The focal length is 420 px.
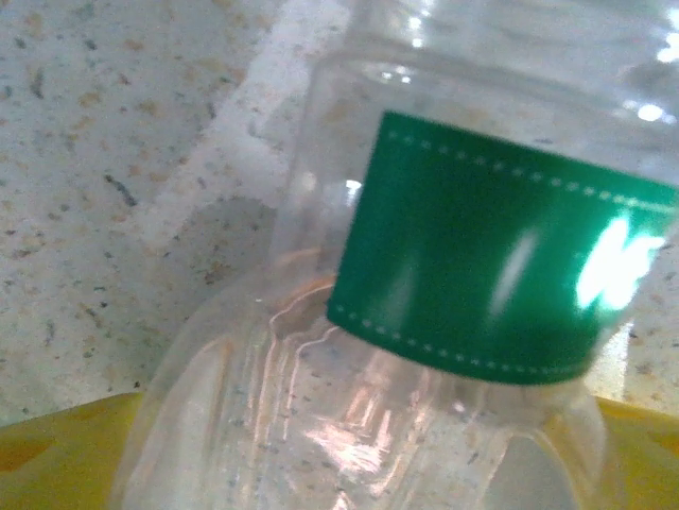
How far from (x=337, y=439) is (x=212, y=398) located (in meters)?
0.031

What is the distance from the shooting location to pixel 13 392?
0.108 metres

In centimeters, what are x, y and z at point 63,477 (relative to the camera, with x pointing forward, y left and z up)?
(6.4, 4.3, -3.4)

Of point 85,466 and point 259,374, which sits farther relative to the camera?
point 259,374

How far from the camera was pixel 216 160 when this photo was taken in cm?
8.0

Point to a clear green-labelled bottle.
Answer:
(477, 244)

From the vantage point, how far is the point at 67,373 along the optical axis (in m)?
0.103

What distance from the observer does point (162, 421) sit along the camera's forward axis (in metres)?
0.098

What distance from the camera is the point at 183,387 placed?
95 mm

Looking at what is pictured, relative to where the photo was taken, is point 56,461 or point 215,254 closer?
point 56,461

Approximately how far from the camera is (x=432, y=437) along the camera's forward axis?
3.74 inches

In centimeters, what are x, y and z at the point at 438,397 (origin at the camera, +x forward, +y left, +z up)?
(9.2, -2.2, -3.1)

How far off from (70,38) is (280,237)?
52 millimetres

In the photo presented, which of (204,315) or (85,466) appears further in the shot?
(204,315)

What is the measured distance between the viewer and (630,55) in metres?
0.066

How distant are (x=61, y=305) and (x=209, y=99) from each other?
61 millimetres

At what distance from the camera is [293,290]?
0.286 ft

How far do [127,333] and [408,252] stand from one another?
0.073m
